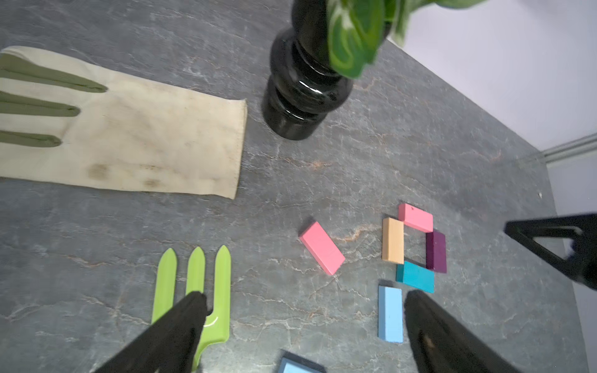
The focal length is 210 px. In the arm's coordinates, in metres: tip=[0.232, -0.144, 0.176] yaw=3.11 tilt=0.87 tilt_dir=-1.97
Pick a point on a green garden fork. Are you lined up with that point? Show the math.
Green garden fork: at (216, 328)
Spot straight below the gripper: (243, 276)
Error right in the picture ≈ -0.024 m
Error up in the picture ≈ -0.046 m
Picture right, in the arm's axes = (cos(yaw), sin(yaw)) = (cos(3.11), sin(3.11)) = (-1.000, 0.032)
Picture up, in the arm's axes = (-sin(yaw), cos(yaw)) = (-0.032, -1.000)
Move = error right * picture right + error up * picture up = -0.024 * (-1.000, 0.032) + (-0.046) * (-0.032, -1.000) = (0.025, 0.045) m
New position = tip + move = (0.232, -0.144) + (0.025, 0.045) = (0.257, -0.099) m
Distance to move = sqrt(0.025^2 + 0.045^2) = 0.051 m
Lined up (within 0.02 m)? 0.051 >= 0.02, so no
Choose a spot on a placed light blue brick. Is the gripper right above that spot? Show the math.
Placed light blue brick: at (390, 294)
Spot straight below the gripper: (243, 276)
Error right in the picture ≈ 0.197 m
Error up in the picture ≈ -0.026 m
Picture right, in the arm's axes = (cos(yaw), sin(yaw)) = (cos(3.11), sin(3.11)) = (-1.000, 0.032)
Picture up, in the arm's axes = (-sin(yaw), cos(yaw)) = (-0.032, -1.000)
Move = error right * picture right + error up * picture up = 0.197 * (-1.000, 0.032) + (-0.026) * (-0.032, -1.000) = (-0.196, 0.032) m
New position = tip + move = (0.232, -0.144) + (-0.196, 0.032) = (0.036, -0.112) m
Distance to move = sqrt((-0.196)^2 + 0.032^2) = 0.199 m
Lined up (within 0.02 m)? 0.199 >= 0.02, so no
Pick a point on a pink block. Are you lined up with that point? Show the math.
Pink block: at (320, 245)
Spot straight below the gripper: (243, 276)
Error right in the picture ≈ 0.091 m
Error up in the picture ≈ 0.032 m
Picture right, in the arm's axes = (cos(yaw), sin(yaw)) = (cos(3.11), sin(3.11)) = (-1.000, 0.032)
Picture up, in the arm's axes = (-sin(yaw), cos(yaw)) = (-0.032, -1.000)
Move = error right * picture right + error up * picture up = 0.091 * (-1.000, 0.032) + 0.032 * (-0.032, -1.000) = (-0.092, -0.029) m
New position = tip + move = (0.232, -0.144) + (-0.092, -0.029) = (0.140, -0.173) m
Distance to move = sqrt((-0.092)^2 + (-0.029)^2) = 0.096 m
Lined up (within 0.02 m)? 0.096 >= 0.02, so no
